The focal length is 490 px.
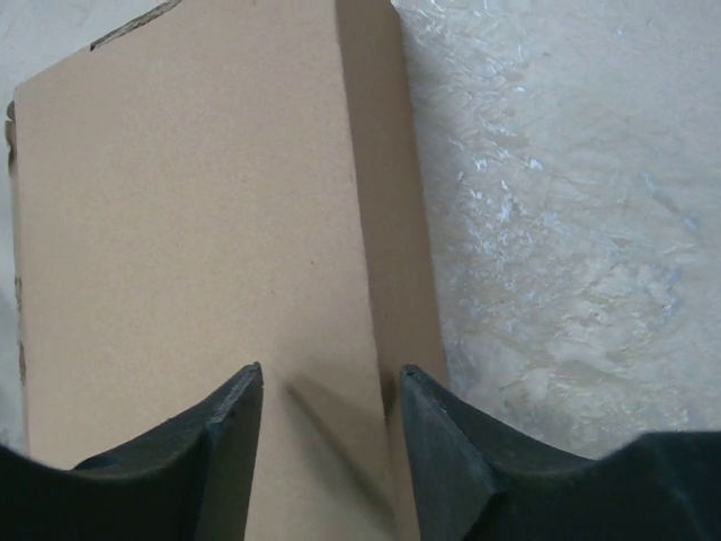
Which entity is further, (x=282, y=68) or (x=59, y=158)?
(x=59, y=158)

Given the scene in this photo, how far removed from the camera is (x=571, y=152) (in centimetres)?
18.2

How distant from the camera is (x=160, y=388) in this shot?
0.179 meters

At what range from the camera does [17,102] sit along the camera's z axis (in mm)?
234

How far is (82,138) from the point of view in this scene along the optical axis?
0.209m

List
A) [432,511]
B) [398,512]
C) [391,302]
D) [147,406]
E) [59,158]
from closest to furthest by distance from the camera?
[432,511]
[398,512]
[391,302]
[147,406]
[59,158]

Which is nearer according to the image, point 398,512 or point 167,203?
point 398,512

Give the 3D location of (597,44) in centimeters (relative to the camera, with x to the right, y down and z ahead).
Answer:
(8.6, -8.2, 18.0)

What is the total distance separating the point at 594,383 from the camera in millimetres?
175

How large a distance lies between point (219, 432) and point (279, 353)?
6.9 cm

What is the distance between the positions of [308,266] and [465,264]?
0.072 m

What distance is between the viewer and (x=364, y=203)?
0.153 metres

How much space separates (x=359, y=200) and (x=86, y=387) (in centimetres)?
14.4

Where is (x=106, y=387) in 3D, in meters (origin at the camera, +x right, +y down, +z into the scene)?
(-0.104, 0.048, 0.193)

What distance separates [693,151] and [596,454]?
0.108m

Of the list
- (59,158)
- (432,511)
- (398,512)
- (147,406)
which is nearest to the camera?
(432,511)

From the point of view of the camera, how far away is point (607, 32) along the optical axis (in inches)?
7.06

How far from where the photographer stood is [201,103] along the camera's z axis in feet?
0.588

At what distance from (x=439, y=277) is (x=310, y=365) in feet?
0.242

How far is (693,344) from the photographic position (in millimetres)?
163

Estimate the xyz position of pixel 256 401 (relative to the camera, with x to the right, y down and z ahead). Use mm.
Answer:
(-27, 34, 126)

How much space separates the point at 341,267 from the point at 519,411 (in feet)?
0.302

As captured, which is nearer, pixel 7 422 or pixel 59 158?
pixel 59 158
